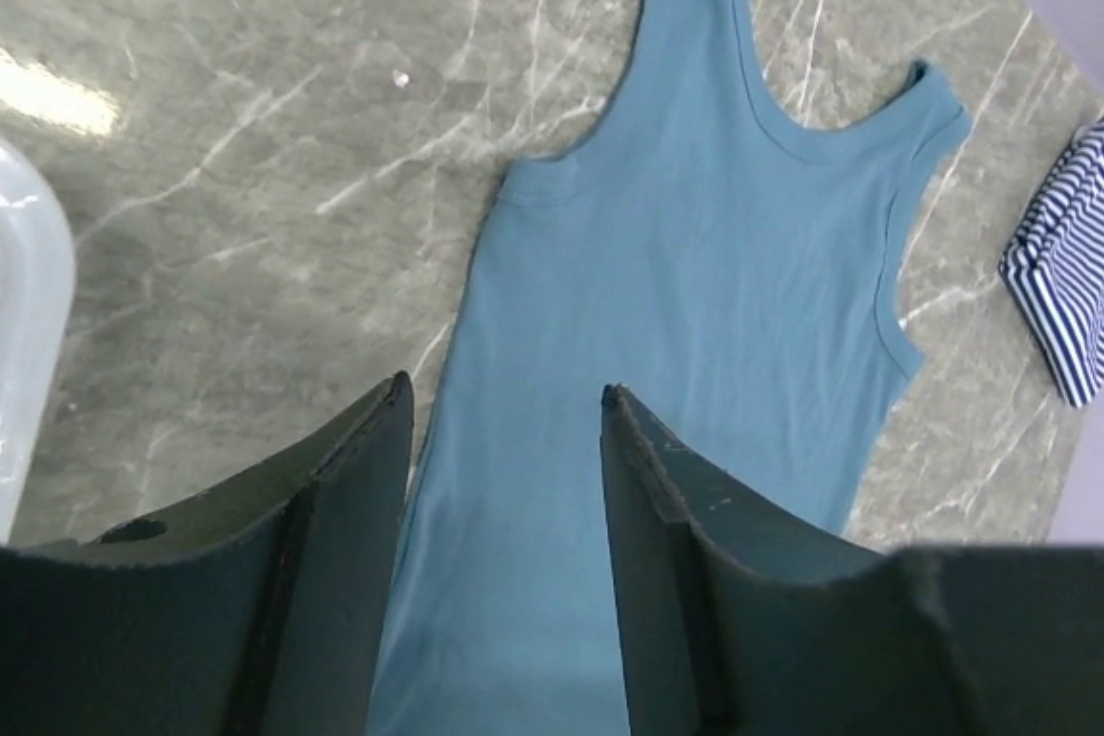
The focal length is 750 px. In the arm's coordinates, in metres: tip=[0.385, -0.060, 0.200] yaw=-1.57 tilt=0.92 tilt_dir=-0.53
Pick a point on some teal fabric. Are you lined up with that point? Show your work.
Teal fabric: at (702, 257)
Spot straight below the gripper: (269, 303)
Offset right in the picture ≈ 0.237 m
Offset up in the picture ≈ 0.014 m
Picture right, in the arm's axes = (cos(yaw), sin(yaw)) = (cos(-1.57), sin(-1.57)) = (0.001, -1.000)
Picture up, in the arm's axes = (-sin(yaw), cos(yaw)) = (1.000, 0.001)
Move = offset right * picture right + offset up * picture up = 0.237 * (0.001, -1.000) + 0.014 * (1.000, 0.001) = (0.014, -0.237) m
Goal = tip + move = (0.385, -0.060) + (0.014, -0.237) = (0.399, -0.297) m
Length of the move = sqrt(0.014^2 + (-0.237)^2) = 0.237 m
Lined up (within 0.02 m)? 0.237 >= 0.02, so no
